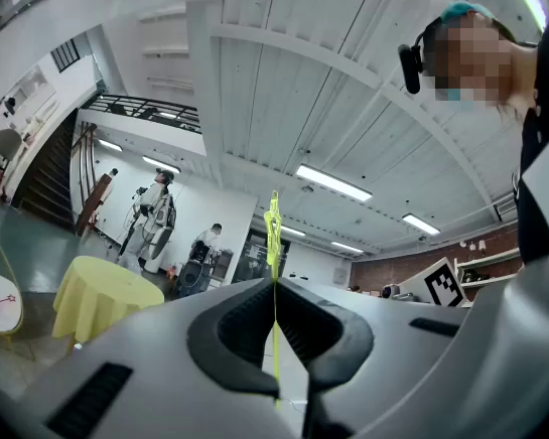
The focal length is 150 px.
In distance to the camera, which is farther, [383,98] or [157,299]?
[383,98]

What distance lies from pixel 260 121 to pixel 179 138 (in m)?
1.751

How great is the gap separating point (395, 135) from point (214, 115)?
2.266 meters

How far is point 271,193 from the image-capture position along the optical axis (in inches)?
135.83

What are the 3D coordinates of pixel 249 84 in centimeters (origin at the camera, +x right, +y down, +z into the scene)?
(-27.7, -149.0, 129.6)

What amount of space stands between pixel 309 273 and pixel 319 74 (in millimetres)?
5484

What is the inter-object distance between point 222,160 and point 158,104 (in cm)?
288.6

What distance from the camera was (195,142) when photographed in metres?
2.413

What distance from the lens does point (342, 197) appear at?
2.792 m

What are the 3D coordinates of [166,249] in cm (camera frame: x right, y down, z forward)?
(-223.2, 65.8, 277.7)

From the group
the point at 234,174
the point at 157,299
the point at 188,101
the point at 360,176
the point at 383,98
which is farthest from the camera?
the point at 188,101

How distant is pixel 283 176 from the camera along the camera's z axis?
103.25 inches

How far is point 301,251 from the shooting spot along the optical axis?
546.6 cm

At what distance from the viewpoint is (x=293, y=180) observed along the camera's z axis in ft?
8.695

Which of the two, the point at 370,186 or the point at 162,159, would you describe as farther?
the point at 162,159

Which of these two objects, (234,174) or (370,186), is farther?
(234,174)

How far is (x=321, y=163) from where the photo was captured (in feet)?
7.097

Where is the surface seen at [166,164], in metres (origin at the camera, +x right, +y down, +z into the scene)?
(-2.416, -1.189, 2.838)

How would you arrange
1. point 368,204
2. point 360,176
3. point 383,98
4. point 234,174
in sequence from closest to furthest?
point 383,98 < point 360,176 < point 368,204 < point 234,174

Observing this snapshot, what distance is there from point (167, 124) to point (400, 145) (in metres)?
4.305

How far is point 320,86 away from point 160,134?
2975 mm

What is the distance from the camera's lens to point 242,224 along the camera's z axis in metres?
3.497

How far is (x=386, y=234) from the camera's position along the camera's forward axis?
371.5cm
